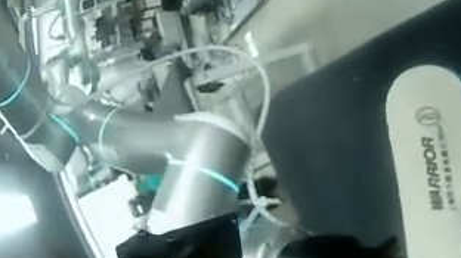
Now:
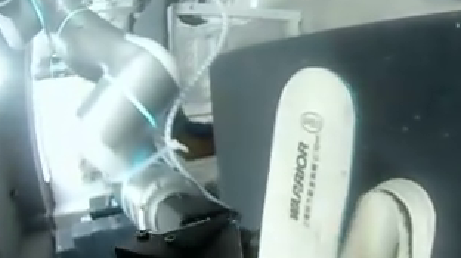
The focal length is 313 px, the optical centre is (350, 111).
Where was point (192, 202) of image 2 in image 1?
[311, 244]
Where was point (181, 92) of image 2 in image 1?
[250, 149]
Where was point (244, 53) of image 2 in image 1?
[295, 90]
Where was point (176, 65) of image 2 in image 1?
[237, 126]
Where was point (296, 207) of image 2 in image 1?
[437, 197]
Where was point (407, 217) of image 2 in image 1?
out of view
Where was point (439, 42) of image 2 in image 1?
out of view
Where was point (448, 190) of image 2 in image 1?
out of view
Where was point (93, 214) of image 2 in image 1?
out of view
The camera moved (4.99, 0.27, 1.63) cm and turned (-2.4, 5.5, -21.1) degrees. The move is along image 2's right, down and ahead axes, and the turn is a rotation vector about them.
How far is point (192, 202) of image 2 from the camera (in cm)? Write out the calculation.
Same point in image 1: (311, 244)
Lens distortion: too large to triangulate
Estimated depth ≈ 27.4 cm
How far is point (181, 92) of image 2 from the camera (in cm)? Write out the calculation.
Same point in image 1: (250, 149)
Lens distortion: too large to triangulate
Estimated depth ≈ 36.1 cm
